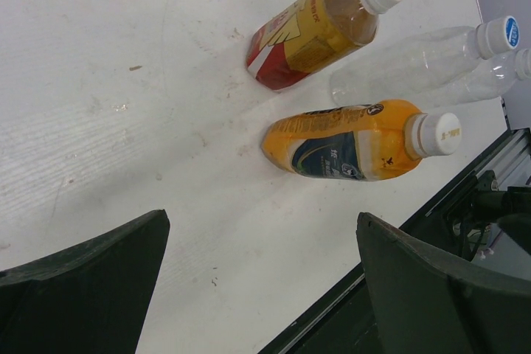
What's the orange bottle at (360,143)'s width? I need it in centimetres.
around 6.1 cm
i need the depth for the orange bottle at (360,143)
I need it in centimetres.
around 24.8 cm
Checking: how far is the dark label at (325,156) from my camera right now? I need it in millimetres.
around 288 mm
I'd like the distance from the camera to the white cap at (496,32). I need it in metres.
around 0.273 m
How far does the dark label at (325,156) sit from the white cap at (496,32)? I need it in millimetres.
around 181 mm
